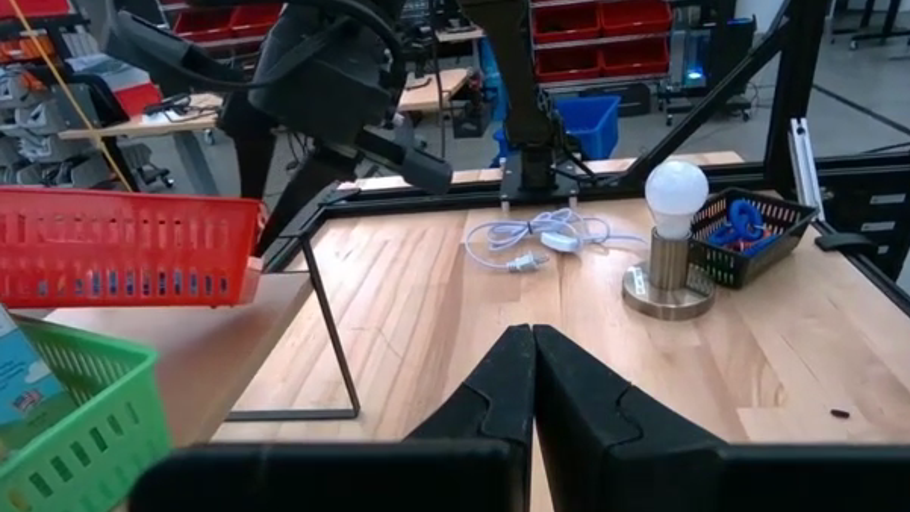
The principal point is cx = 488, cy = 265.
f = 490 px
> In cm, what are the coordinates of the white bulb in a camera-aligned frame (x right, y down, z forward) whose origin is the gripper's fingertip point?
(17.2, -9.4, 36.1)
